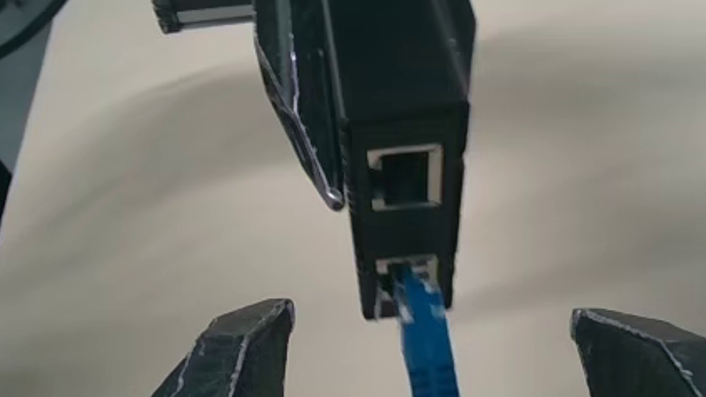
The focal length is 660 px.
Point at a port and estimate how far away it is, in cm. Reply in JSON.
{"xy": [404, 172], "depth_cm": 10.8}
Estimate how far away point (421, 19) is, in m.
0.109
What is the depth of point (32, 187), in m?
0.341
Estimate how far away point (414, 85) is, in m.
0.102
